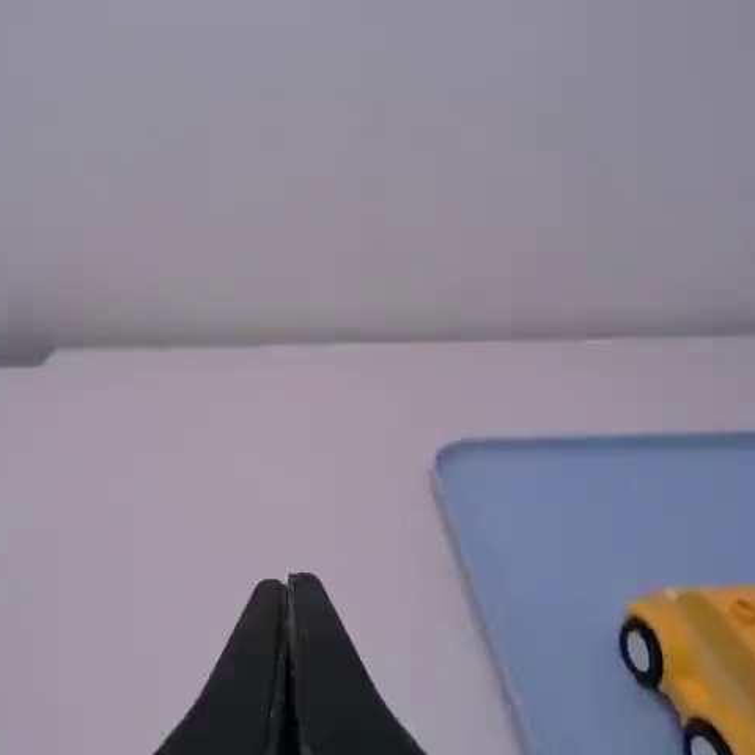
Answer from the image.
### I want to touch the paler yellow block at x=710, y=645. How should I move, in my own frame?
0.174 metres right, 0.135 metres down and 0.111 metres forward to get there.

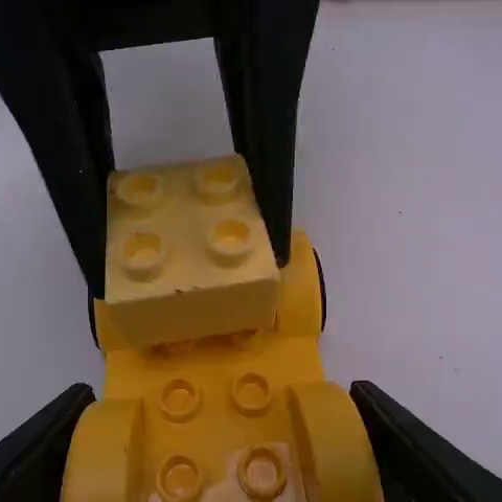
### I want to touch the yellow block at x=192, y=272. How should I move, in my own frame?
0.006 metres left, 0.036 metres up and 0.001 metres back to get there.

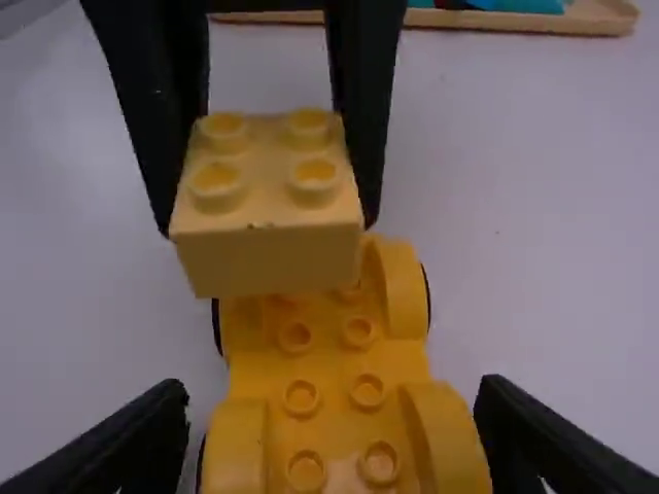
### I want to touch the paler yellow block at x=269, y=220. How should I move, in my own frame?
0.011 metres left, 0.048 metres up and 0.006 metres back to get there.

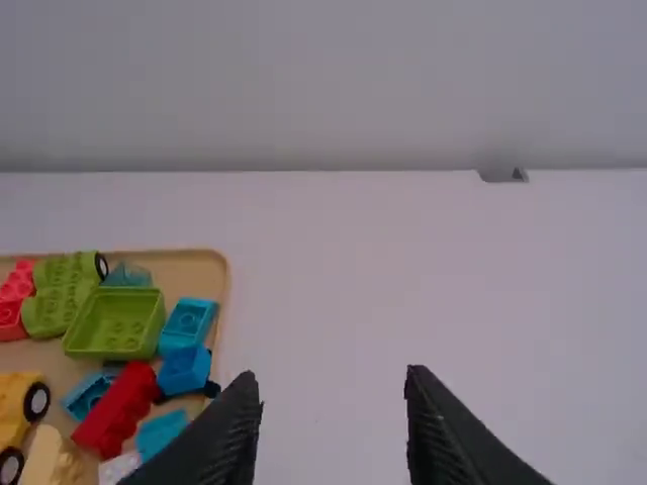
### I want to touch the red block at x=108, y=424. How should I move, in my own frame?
0.158 metres left, 0.161 metres down and 0.121 metres forward to get there.

